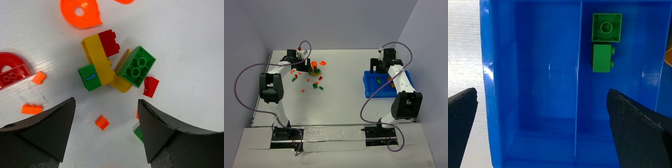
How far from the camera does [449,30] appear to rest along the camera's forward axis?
0.288m

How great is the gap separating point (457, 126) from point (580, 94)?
0.203m

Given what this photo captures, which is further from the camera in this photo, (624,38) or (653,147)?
(624,38)

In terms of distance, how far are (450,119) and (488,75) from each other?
112mm

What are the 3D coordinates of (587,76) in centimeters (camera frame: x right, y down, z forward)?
(3.5, -1.0, 29.6)

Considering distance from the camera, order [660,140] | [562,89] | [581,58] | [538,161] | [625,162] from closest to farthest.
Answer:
[660,140] → [625,162] → [538,161] → [581,58] → [562,89]

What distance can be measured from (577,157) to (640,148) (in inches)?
7.31

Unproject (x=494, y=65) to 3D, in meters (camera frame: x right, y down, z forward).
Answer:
(-0.063, -0.018, 0.216)

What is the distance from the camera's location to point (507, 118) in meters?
0.267

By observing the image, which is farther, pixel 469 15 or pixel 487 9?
pixel 469 15

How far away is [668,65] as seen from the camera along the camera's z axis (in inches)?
11.31

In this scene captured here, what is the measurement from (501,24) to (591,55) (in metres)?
0.108

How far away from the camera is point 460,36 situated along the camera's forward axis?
29.0cm

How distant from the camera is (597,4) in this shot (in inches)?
10.30

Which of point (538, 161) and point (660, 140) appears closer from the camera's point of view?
point (660, 140)

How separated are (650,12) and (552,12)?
0.376ft

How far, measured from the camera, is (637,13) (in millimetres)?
266

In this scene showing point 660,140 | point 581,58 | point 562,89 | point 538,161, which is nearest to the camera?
point 660,140

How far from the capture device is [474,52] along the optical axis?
0.296 meters

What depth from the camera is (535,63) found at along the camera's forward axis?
296 mm

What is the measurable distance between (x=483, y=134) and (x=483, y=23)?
197 mm

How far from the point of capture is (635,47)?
11.04 inches

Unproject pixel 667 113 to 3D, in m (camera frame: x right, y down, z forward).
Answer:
(0.141, 0.038, 0.308)
